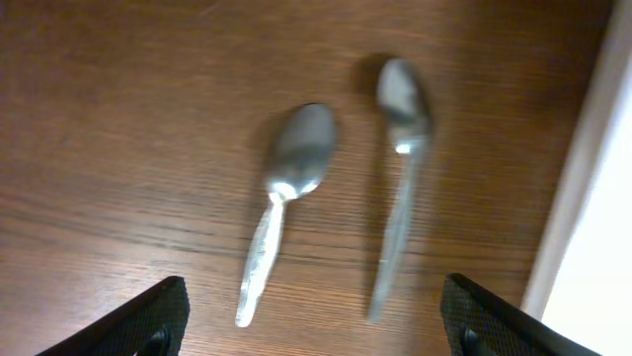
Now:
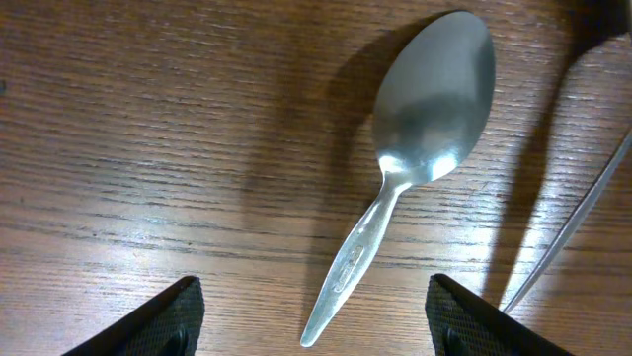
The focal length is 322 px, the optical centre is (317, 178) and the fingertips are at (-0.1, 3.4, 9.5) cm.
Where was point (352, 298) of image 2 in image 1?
[270, 286]
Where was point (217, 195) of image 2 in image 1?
[181, 207]
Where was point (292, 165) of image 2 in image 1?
[226, 189]
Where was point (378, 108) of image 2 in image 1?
[274, 153]
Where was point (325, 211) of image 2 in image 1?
[248, 220]
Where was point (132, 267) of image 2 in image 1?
[124, 257]
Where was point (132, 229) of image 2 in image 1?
[127, 229]
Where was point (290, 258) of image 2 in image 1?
[227, 253]
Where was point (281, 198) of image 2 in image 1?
[220, 210]
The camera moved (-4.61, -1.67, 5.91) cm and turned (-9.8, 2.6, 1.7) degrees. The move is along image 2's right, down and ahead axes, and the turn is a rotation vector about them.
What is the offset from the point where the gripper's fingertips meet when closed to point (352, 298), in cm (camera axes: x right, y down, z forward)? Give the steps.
Match in image 1: (270, 286)
Lens distortion: small
Corrected for the turn = (270, 286) rotated by (9.8, -2.6, -1.7) degrees = (260, 230)
Disparity in x = 260 − 352 = -92 px
Pixels from centre = 260 − 317 = -57 px
Depth = (focal length × move right − pixels from centre × move ahead) / disparity = (322 × (-4.61) − (-57) × 5.91) / (-92) = (-1484.42 − (-336.87)) / (-92) = -1147.55 / (-92) = 12.5 cm
Right of the camera = (x − centre x) × depth / focal length = (352 − 317) × 12.5 / 322 = 1.4 cm
Down from the camera = (y − centre y) × depth / focal length = (298 − 178) × 12.5 / 322 = 4.7 cm
From the fingertips = (right, down, depth) − fingertips = (1.4, 4.7, 12.5) − (-0.1, 3.4, 9.5) = (1.5, 1.3, 3.0) cm
Between the fingers? no
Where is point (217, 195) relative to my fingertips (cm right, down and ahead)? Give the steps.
Match in image 1: (181, 207)
Lens distortion: small
Corrected for the turn = (181, 207) rotated by (9.8, -2.6, -1.7) degrees = (164, 156)
Disparity in x = 164 − 217 = -53 px
Pixels from centre = 164 − 317 = -153 px
Depth = (focal length × move right − pixels from centre × move ahead) / disparity = (322 × (-4.61) − (-153) × 5.91) / (-53) = (-1484.42 − (-904.23)) / (-53) = -580.19 / (-53) = 10.9 cm
Right of the camera = (x − centre x) × depth / focal length = (217 − 317) × 10.9 / 322 = -3.4 cm
Down from the camera = (y − centre y) × depth / focal length = (195 − 178) × 10.9 / 322 = 0.6 cm
From the fingertips = (right, down, depth) − fingertips = (-3.4, 0.6, 10.9) − (-0.1, 3.4, 9.5) = (-3.3, -2.8, 1.4) cm
Between the fingers? no
